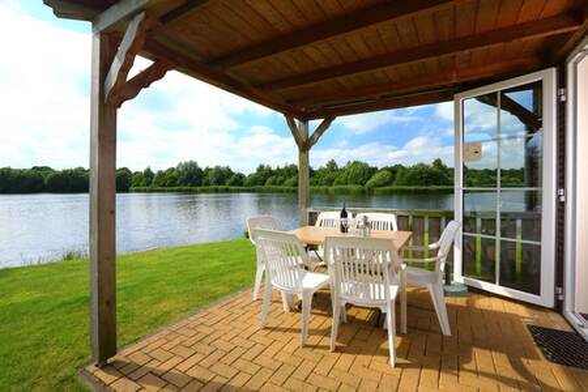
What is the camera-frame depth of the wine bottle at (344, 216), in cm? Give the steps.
Edges: (343, 203), (343, 233)
Physical span parallel to the image plane ≈ 31.5 cm
Span in the image = 233 - 203 = 30 px
Focal length ≈ 280 px
Depth = focal length × physical span / span in the image = 280 × 31.5 / 30 = 294.0 cm
